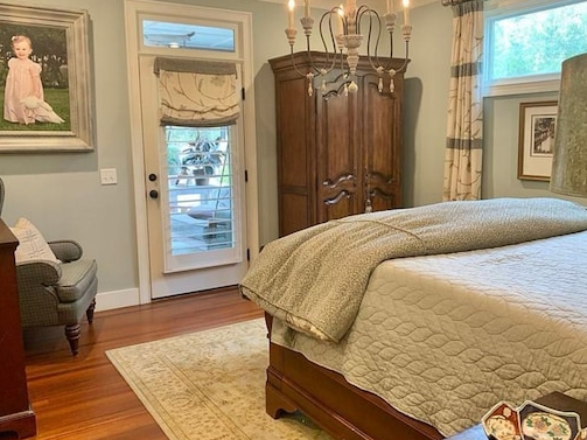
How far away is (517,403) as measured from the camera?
1.55 m

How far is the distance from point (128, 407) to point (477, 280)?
1701 millimetres

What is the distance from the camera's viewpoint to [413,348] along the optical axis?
1877 mm

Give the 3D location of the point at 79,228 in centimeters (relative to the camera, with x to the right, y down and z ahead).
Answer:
(-162, 6, 434)

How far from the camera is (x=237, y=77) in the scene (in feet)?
15.7

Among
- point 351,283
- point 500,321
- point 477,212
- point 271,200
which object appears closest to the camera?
point 500,321

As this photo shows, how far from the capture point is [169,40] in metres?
4.55

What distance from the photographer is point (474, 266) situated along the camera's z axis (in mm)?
2047

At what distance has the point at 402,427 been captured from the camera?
6.23 ft

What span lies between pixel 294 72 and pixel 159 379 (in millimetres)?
2653

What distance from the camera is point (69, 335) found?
11.2ft

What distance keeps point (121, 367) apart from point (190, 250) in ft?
5.41

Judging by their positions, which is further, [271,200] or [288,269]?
[271,200]

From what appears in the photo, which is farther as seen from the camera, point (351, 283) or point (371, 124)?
point (371, 124)

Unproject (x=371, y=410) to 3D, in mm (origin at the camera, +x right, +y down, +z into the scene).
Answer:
(287, 698, 2040)

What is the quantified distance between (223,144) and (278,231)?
93cm

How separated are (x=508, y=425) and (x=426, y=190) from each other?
4093 millimetres

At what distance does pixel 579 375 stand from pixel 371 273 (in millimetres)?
875

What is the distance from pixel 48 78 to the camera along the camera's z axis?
13.4 feet

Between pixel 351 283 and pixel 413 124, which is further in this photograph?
pixel 413 124

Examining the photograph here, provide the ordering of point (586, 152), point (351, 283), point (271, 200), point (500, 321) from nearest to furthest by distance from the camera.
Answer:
point (586, 152) → point (500, 321) → point (351, 283) → point (271, 200)

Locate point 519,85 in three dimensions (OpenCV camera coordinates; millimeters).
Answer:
(1711, -1015, 4152)

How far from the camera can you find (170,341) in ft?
12.1
